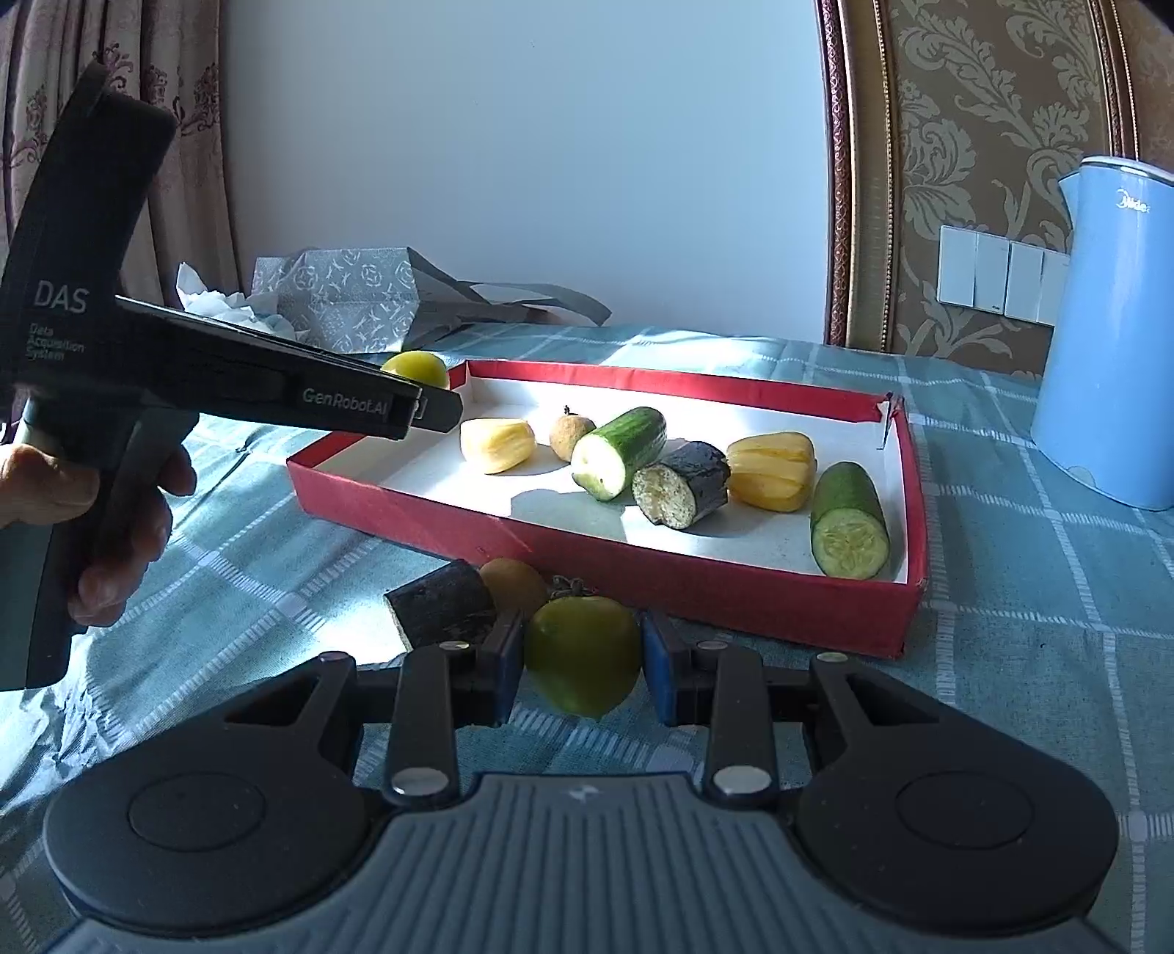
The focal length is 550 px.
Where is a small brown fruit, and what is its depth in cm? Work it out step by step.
Pixel: (573, 434)
Edges: (554, 451), (581, 415)
Size in pixels = √((581 − 554)² + (451 − 415)²) = 45 px
Actual size ≈ 2.6 cm
Distance = focal length × actual size ÷ size in pixels = 550 × 2.6 ÷ 45 = 31.8 cm
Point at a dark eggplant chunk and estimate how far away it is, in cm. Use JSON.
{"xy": [445, 606], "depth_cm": 18.2}
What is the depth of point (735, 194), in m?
0.606
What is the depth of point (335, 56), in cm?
72.1
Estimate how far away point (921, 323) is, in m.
0.519
